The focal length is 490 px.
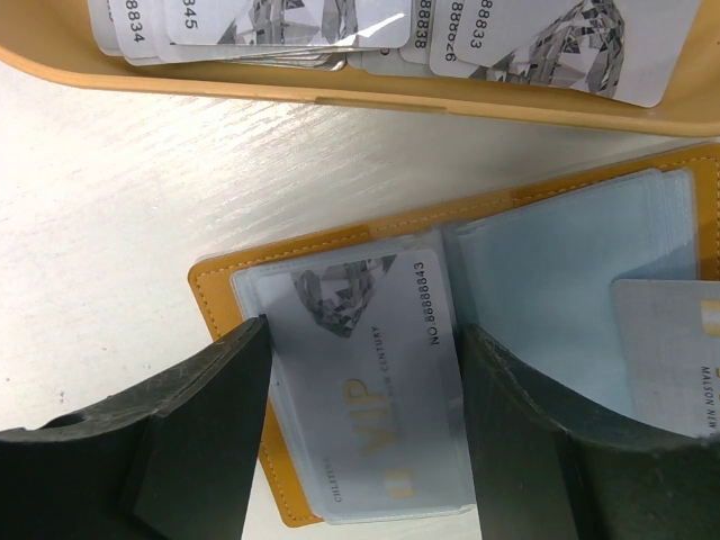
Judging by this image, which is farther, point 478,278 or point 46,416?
point 46,416

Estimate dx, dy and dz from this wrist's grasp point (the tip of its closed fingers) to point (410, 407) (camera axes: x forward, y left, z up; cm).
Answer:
(0.2, -1.3, -2.5)

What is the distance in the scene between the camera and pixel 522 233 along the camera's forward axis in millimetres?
139

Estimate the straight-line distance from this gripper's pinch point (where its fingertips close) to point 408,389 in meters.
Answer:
0.022

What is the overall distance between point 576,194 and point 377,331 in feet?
0.228

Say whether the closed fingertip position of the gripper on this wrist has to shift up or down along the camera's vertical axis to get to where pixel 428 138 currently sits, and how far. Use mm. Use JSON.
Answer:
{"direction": "up", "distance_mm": 55}

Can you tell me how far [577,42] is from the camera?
0.117 meters

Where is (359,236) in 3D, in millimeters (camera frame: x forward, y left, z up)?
(147, 0, 10)

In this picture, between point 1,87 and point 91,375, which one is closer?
point 1,87

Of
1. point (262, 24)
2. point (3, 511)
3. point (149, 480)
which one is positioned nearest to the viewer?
point (3, 511)

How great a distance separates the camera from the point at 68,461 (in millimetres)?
53

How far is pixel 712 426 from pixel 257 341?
0.438 feet

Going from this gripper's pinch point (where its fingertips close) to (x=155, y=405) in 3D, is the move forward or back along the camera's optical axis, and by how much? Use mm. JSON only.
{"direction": "back", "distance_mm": 66}

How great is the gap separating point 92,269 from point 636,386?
176 mm

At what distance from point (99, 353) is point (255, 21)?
0.403 ft

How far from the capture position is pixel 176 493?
7.8cm

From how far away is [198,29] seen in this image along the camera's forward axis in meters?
0.111

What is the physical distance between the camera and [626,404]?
5.89 inches

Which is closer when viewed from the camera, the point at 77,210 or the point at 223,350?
the point at 223,350

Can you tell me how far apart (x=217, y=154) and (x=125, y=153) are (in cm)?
2.7

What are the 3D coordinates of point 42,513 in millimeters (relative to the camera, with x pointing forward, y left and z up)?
(54, 34, -26)

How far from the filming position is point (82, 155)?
0.147 meters

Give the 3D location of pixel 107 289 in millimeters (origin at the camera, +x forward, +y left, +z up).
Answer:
(161, 82, -6)

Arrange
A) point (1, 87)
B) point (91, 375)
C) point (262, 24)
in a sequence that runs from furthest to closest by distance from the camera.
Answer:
point (91, 375) → point (1, 87) → point (262, 24)

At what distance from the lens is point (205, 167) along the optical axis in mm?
145

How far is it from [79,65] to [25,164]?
6.3 cm

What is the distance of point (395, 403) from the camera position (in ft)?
0.498
